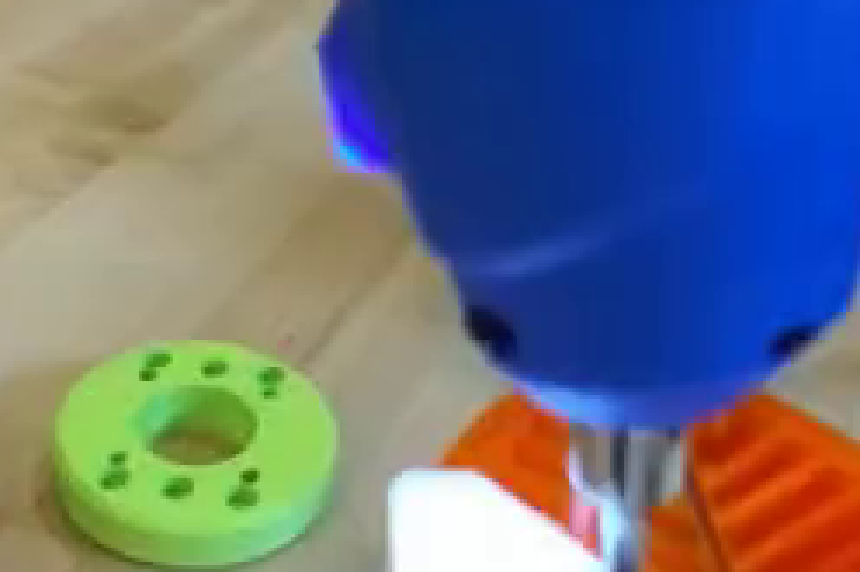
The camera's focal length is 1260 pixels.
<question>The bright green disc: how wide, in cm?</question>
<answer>8.4 centimetres</answer>
